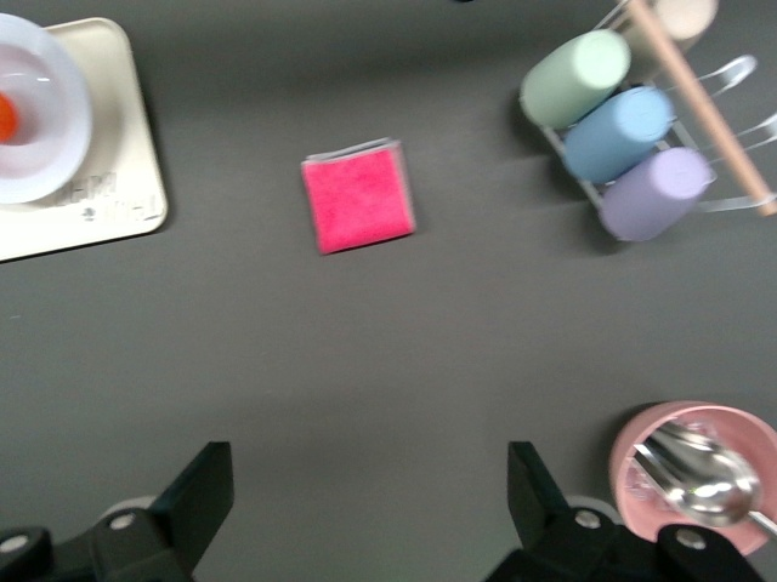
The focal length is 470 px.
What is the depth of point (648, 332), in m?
0.605
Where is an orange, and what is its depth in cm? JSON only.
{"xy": [6, 119], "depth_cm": 56.6}
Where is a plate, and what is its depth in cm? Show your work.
Pixel: (43, 109)
Edge pixels: (46, 32), (46, 195)
Apparent size = 195 - 32 = 163 px
True size ≈ 19.6 cm
Distance = focal length · true size / apparent size = 470 · 19.6 / 163 = 56.5 cm
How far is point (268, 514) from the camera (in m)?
0.648
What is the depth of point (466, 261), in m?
0.603
